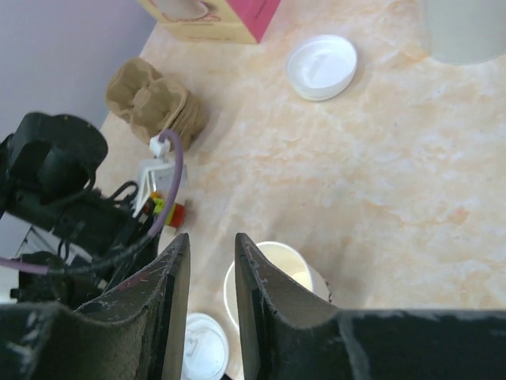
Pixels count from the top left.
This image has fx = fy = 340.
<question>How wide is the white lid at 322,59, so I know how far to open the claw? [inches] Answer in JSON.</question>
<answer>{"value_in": 3.5}</answer>
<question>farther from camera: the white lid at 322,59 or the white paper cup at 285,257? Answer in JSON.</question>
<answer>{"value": "white lid"}</answer>
